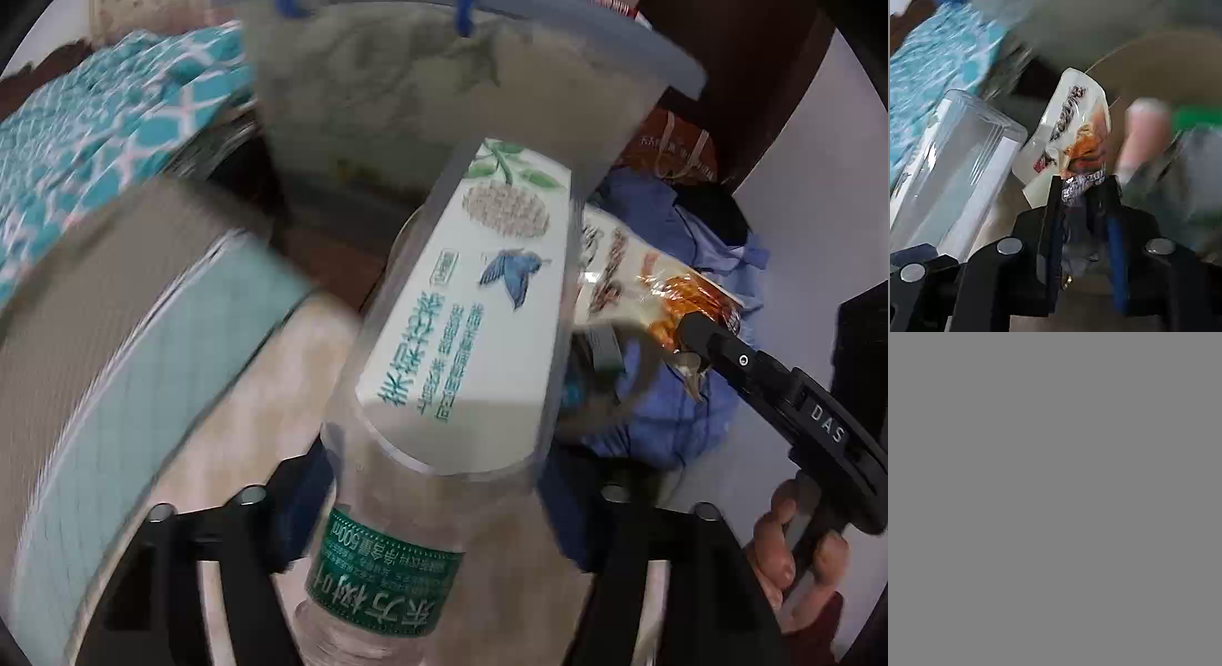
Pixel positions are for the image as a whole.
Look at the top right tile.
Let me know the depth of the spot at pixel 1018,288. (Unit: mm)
Depth: 76 mm.
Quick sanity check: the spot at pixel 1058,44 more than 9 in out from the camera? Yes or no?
Yes
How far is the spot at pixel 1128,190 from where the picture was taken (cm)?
Its depth is about 22.1 cm.
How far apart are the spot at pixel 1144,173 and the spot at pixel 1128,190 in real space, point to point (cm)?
That's roughly 1.7 cm.
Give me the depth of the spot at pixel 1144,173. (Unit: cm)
The camera is 21.6 cm from the spot at pixel 1144,173.
